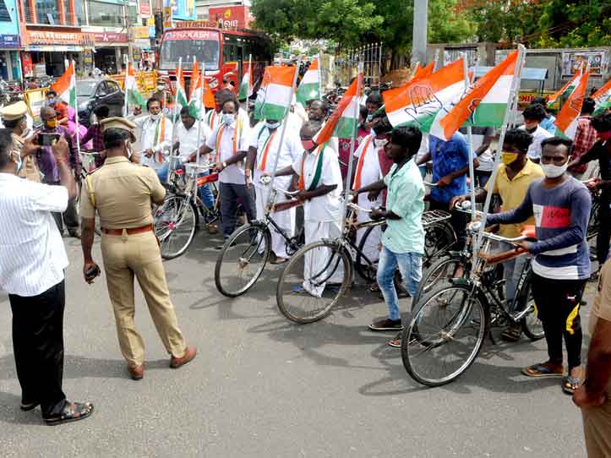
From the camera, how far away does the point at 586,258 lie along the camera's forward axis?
3.91 metres

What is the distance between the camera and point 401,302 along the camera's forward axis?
564 centimetres

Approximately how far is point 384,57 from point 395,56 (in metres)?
1.38

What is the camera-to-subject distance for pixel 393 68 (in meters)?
30.8

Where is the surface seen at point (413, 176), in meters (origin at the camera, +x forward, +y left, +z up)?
(4.52, -0.85, 0.42)

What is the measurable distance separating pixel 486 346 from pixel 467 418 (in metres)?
1.12

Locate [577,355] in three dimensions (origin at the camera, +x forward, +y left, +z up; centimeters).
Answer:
(395, -188, -87)

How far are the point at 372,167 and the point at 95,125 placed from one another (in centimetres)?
410

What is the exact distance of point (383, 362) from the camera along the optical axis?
14.5ft

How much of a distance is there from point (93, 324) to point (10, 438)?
163 centimetres

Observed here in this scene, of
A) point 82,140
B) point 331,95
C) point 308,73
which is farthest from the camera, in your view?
point 331,95

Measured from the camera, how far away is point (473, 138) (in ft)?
25.2

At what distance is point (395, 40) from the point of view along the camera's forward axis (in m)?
28.8

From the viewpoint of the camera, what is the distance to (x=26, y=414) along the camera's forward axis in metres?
3.74

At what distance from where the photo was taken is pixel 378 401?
12.7 feet

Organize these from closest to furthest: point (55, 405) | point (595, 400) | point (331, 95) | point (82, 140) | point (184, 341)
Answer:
point (595, 400) → point (55, 405) → point (184, 341) → point (82, 140) → point (331, 95)

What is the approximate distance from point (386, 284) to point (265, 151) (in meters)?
2.50

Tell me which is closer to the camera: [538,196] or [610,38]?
[538,196]

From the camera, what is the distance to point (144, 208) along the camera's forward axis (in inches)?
153

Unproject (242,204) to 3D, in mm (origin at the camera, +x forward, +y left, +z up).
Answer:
(7303, 802, 308)

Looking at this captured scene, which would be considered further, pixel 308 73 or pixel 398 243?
pixel 308 73

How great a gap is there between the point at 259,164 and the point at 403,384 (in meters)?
3.35
